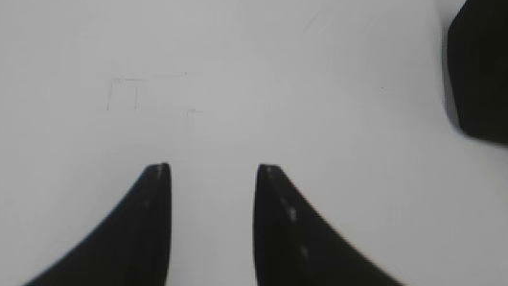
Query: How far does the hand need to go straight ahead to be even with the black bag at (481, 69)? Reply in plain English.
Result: Close to 26.2 centimeters.
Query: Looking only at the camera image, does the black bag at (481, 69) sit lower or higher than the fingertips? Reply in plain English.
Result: In the camera image, the black bag at (481, 69) appears higher than the fingertips.
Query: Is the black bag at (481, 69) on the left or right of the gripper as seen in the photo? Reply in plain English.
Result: Right.
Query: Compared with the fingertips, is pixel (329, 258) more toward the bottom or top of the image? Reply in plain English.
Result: Pixel (329, 258) is nearer the bottom of the image than the fingertips.
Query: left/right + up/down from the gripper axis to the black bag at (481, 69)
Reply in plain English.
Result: You'd move 22.0 centimeters right and 5.9 centimeters down.
